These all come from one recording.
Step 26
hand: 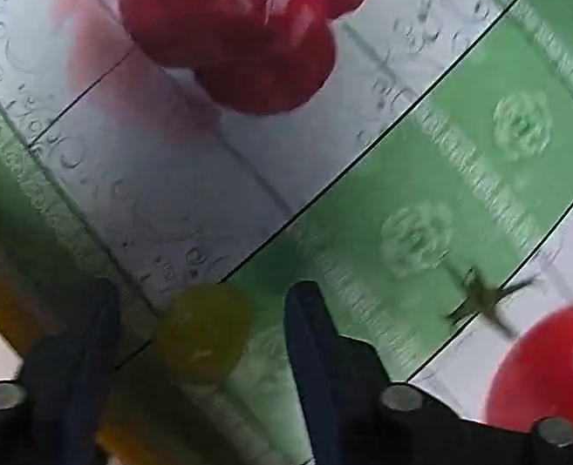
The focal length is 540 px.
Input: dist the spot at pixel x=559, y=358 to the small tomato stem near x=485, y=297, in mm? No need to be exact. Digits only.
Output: 36
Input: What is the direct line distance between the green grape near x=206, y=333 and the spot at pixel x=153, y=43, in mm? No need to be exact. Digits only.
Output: 85
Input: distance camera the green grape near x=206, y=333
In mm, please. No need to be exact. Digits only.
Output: 130
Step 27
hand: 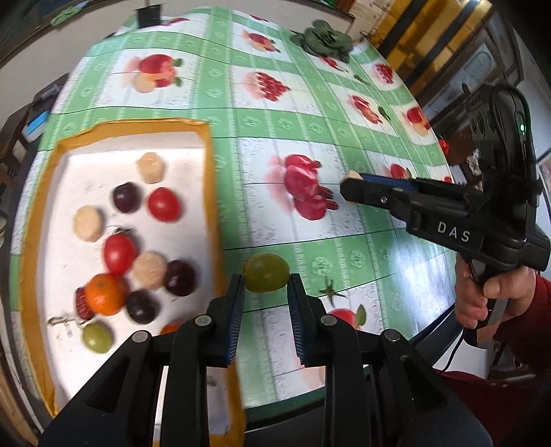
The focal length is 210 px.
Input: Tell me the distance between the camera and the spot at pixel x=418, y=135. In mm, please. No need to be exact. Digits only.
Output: 396
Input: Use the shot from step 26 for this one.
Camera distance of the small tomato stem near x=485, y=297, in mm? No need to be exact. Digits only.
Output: 152
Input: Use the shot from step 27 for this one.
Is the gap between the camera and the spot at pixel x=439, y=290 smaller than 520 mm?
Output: Yes
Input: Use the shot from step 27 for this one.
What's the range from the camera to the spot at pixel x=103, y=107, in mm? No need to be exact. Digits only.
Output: 183
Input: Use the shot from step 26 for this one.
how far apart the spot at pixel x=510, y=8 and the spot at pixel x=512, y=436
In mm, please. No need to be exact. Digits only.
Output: 130
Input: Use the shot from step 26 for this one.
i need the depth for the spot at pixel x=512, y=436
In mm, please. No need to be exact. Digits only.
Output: 82
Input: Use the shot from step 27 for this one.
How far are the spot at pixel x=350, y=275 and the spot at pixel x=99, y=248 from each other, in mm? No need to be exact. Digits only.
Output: 256
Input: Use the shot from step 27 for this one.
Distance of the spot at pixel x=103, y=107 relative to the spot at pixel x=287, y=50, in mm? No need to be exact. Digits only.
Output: 430
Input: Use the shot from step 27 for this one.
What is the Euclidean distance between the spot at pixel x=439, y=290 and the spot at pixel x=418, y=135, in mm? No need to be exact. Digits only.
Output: 380
